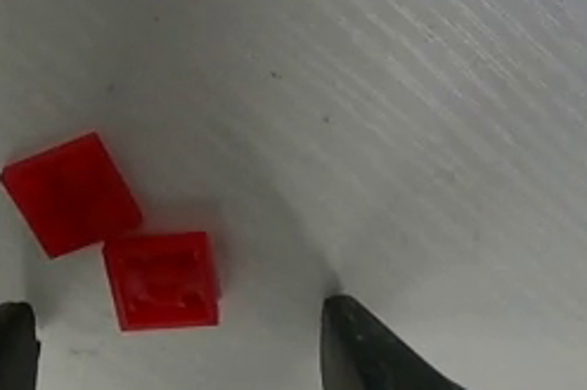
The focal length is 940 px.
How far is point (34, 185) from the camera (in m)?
0.139
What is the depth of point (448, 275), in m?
0.145
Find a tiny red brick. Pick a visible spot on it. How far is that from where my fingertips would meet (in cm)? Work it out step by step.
Where the fingertips would meet: pixel (177, 321), depth ≈ 14.9 cm
Tiny red brick: pixel (76, 204), depth ≈ 14.0 cm
Forward = object depth - fingertip depth = 14.0 - 14.9 = -0.9 cm
Right of the fingertips ≈ -1.5 cm
Down from the fingertips ≈ -1.9 cm
Straight-line distance = √(forward² + right² + down²) = √((-0.9)² + (-1.5)² + (-1.9)²) = 2.6 cm
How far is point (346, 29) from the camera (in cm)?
12.5
